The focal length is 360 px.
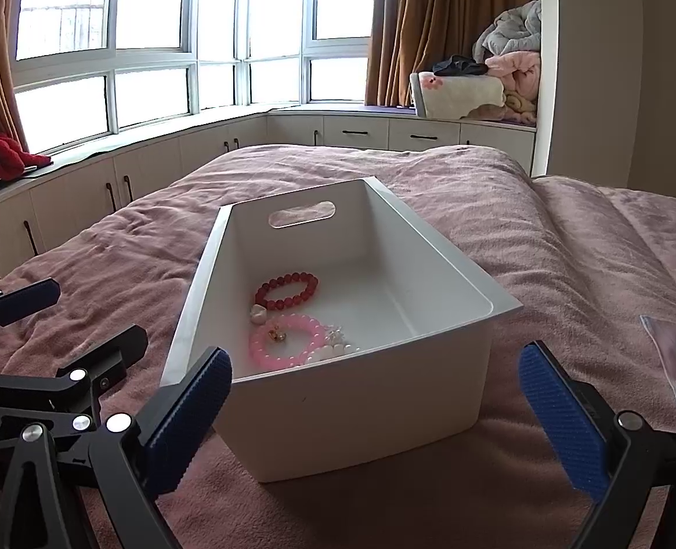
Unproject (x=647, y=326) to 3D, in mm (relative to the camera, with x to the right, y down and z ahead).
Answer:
(289, 59, 242)

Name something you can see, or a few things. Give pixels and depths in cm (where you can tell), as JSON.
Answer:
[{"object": "red bead bracelet", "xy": [286, 290]}, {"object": "pink bead bracelet", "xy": [284, 340]}, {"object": "white plastic bin", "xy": [423, 276], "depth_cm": 26.6}]

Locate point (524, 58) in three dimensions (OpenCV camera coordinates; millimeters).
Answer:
(858, -1004, 1274)

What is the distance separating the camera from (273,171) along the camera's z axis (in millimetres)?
756

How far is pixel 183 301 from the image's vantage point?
15.01 inches

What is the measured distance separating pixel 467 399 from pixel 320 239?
0.285 metres

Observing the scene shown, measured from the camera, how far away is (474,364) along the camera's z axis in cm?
17.5

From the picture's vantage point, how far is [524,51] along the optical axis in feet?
4.163

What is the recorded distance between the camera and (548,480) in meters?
0.151

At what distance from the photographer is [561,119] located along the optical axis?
1.072 meters

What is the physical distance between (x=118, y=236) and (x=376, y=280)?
42.9 cm

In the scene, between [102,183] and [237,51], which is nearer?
[102,183]

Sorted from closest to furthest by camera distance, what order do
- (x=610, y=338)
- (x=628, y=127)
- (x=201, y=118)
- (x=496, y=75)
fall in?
1. (x=610, y=338)
2. (x=628, y=127)
3. (x=496, y=75)
4. (x=201, y=118)

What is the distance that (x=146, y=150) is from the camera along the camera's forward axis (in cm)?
114.9

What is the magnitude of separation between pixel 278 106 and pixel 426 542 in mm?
2428

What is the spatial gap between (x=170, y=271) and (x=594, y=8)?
1.564m

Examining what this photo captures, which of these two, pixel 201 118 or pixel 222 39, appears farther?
pixel 222 39

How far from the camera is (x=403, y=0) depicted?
163.8cm
